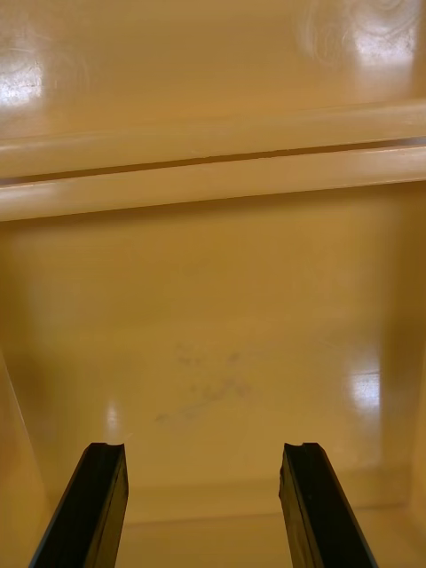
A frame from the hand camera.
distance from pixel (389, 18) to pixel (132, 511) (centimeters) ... 38.4
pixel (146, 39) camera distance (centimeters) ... 18.6
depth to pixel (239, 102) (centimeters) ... 19.7
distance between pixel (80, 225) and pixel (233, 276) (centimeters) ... 10.2
